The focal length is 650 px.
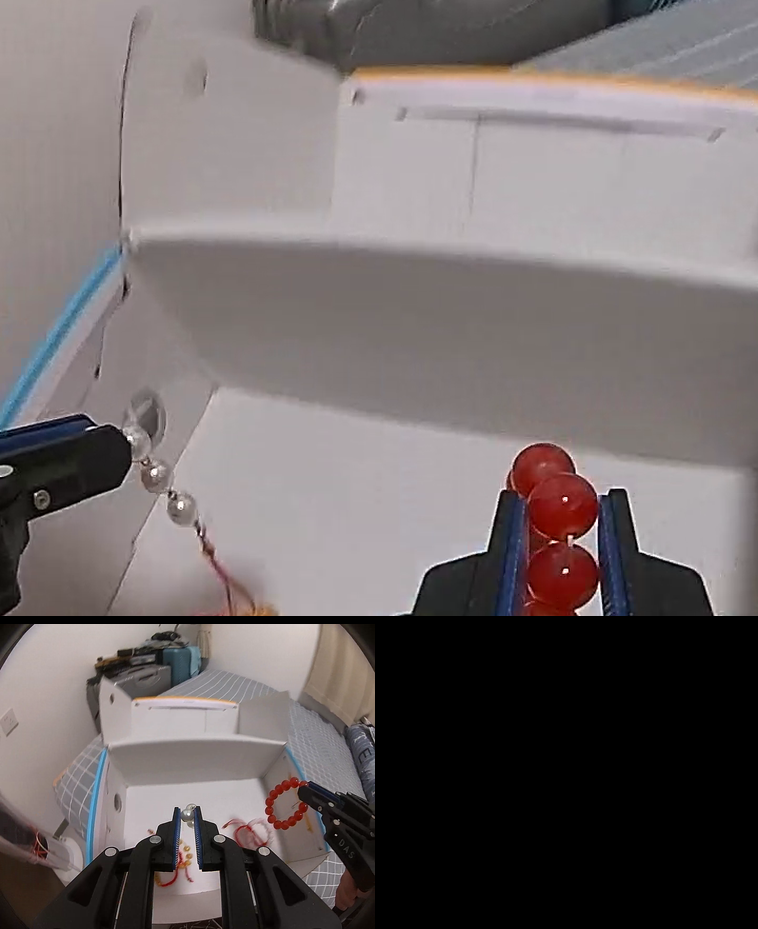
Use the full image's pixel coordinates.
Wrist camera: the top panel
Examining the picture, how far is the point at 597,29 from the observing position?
834mm

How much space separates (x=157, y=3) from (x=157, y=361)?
0.639 meters

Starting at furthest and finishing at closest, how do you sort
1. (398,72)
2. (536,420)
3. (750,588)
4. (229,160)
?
(398,72) > (229,160) > (536,420) > (750,588)

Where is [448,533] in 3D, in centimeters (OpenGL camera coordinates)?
(2.9, -10.5, -29.2)

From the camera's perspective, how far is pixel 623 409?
269 mm

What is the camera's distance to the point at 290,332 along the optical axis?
32.5 cm

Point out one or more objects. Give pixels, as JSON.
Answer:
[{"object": "red bracelet", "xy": [557, 572]}]

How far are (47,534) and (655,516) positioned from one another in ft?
0.977

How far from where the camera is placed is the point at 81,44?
2.478 ft

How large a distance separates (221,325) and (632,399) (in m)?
0.216

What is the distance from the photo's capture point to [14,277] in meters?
0.845

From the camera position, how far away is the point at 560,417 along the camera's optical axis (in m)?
0.291

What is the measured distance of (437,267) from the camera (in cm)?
25.5

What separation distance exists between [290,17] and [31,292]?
0.529m

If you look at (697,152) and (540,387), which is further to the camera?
(697,152)

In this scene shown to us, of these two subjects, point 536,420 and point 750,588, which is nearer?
point 750,588

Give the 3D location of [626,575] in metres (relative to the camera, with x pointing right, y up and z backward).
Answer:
(0.035, -0.040, -0.086)

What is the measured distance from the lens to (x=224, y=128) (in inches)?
15.46
